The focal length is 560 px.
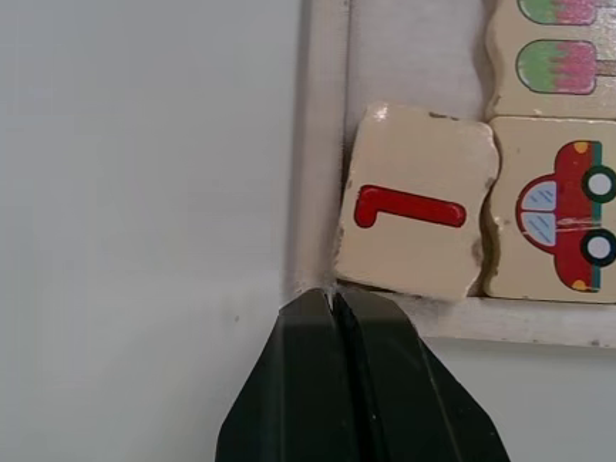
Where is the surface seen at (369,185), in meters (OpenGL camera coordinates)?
(0.011, 0.009, -0.108)

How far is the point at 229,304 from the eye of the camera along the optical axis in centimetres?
11.0

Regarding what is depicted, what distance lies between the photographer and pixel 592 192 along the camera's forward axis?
0.354ft

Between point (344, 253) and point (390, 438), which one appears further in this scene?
point (344, 253)

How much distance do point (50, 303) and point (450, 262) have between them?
7.9 cm

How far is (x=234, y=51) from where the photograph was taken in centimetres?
11.7

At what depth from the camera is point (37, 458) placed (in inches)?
4.19

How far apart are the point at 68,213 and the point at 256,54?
0.166 ft

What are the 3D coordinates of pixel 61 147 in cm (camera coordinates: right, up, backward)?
(-5.1, 1.7, -11.4)

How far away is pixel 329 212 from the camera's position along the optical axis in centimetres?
11.1

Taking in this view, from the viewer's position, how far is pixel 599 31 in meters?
0.112

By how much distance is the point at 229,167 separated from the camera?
114mm

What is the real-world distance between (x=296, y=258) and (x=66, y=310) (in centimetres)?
4.8

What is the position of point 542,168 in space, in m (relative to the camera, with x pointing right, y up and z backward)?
(0.044, 0.012, -0.109)

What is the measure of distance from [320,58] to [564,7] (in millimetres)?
49

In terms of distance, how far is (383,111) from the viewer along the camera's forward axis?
0.110 metres

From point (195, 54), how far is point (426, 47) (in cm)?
4.7

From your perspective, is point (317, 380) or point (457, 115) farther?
point (457, 115)

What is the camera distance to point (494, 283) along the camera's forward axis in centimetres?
10.6

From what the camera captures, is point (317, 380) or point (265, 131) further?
point (265, 131)
